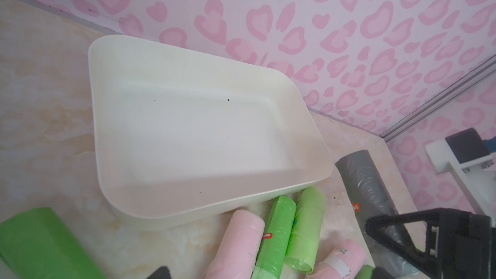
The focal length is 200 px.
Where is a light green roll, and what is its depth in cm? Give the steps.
Position in the image: (304, 241)
Edge pixels: (297, 270), (315, 188)
Apparent size = sqrt((315 - 297)^2 + (270 - 188)^2) = 84 px
Physical size: about 13.5 cm
Depth = focal length * physical size / apparent size = 200 * 13.5 / 84 = 32.1 cm
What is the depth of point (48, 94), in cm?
27.3
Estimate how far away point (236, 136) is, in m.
0.403
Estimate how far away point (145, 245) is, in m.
0.249
